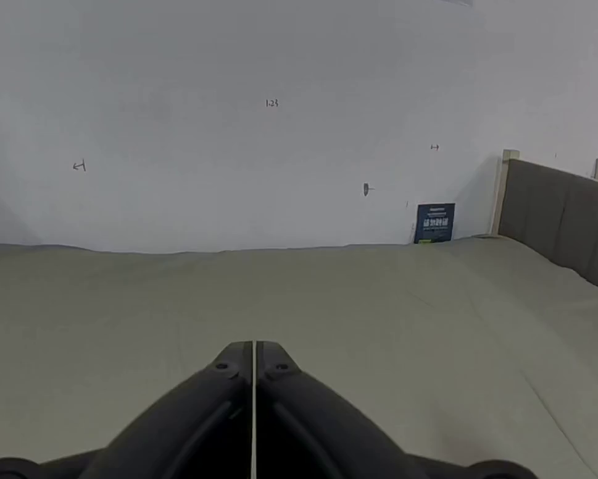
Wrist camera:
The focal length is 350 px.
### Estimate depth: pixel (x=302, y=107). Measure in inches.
Maybe 42.5 in.

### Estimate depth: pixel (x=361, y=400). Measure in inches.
Maybe 21.4 in.

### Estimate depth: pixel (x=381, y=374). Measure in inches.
Maybe 23.8 in.

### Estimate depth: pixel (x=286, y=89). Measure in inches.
Maybe 41.3 in.

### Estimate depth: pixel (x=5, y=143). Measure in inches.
Maybe 35.7 in.

